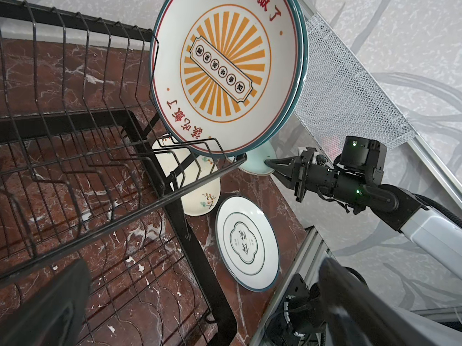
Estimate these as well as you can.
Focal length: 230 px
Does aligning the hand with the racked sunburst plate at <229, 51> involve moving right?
Yes
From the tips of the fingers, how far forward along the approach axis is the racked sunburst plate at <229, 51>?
About 0.222 m.
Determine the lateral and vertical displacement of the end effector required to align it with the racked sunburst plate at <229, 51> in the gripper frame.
Right 0.030 m; up 0.053 m.
